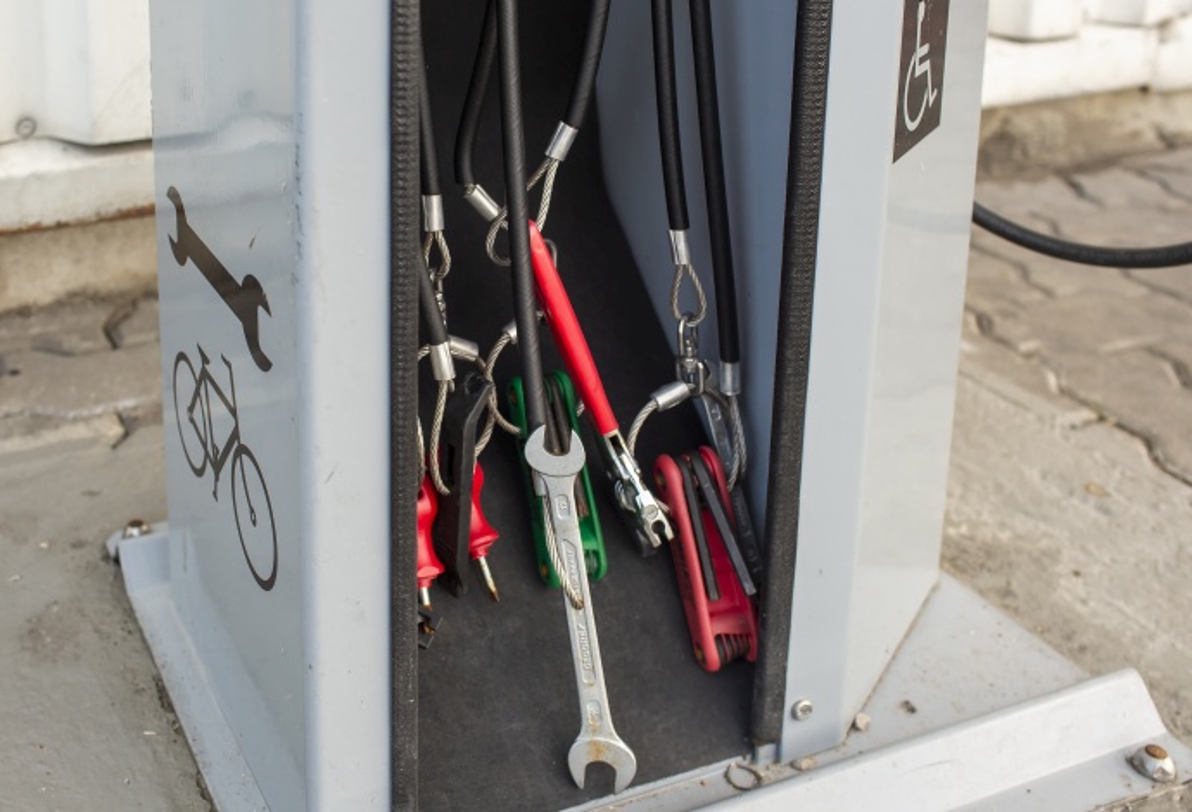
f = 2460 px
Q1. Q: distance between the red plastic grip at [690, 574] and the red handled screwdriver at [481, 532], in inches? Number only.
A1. 4.3

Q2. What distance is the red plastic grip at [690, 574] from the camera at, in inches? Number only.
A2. 46.3

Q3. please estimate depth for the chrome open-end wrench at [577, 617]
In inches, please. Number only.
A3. 43.8

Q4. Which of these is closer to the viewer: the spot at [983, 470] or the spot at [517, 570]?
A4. spot at [517, 570]

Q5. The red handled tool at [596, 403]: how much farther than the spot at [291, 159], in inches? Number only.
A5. 6.7

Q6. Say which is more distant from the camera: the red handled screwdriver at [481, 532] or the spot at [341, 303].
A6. red handled screwdriver at [481, 532]

